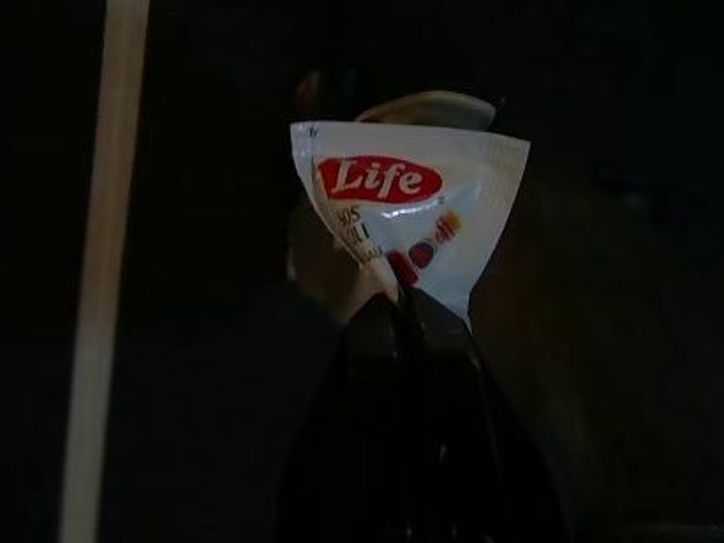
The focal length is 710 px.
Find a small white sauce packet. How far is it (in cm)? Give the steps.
Pixel: (404, 208)
Opposite edges: (294, 160), (502, 233)
Size in pixels = √((502 - 294)² + (233 - 160)²) = 220 px
Real size ≈ 3.8 cm
Depth = focal length · real size / size in pixels = 710 · 3.8 / 220 = 12.3 cm
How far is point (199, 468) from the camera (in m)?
0.578
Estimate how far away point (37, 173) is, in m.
0.518
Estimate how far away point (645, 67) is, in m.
0.602
